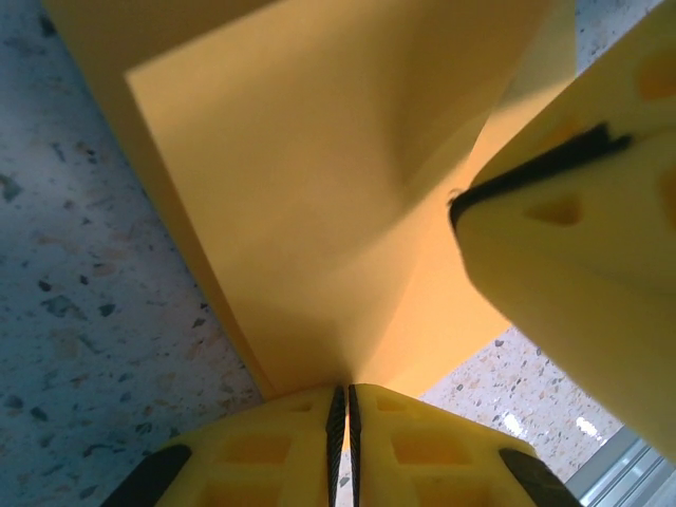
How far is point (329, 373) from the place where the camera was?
3.44 inches

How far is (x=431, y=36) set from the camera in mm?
74

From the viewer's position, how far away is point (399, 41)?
0.234 feet

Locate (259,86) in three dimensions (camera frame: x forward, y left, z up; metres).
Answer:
(0.061, 0.012, 0.025)

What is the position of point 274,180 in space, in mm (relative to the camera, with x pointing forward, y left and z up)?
(67, 10, 12)

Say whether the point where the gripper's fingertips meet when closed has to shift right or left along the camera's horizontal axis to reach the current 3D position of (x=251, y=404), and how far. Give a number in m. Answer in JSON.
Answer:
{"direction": "left", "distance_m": 0.018}

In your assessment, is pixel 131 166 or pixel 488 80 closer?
pixel 131 166

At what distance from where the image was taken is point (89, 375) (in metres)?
0.065

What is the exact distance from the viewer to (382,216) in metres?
0.081

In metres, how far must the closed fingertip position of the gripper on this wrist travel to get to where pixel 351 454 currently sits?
0.017

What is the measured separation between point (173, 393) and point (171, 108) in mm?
48

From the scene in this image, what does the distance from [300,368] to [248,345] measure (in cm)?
1.3

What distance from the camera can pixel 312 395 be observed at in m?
0.080

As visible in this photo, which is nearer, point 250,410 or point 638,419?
point 638,419

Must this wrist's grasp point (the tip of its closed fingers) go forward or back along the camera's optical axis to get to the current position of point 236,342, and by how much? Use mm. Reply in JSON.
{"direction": "back", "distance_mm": 18}

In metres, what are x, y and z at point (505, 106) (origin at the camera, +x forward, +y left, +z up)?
(0.088, -0.036, 0.032)

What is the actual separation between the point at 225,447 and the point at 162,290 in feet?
0.088

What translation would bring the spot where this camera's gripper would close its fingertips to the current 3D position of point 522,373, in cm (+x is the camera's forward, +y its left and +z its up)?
(3.7, -5.8, -0.4)

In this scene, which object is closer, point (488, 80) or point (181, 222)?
point (181, 222)

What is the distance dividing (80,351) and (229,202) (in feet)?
0.106

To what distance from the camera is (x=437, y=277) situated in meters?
0.095

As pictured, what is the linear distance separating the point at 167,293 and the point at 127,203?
1.6 centimetres

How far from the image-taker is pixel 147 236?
0.062 metres

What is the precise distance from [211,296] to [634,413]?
0.061 metres

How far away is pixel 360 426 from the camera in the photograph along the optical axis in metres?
0.071
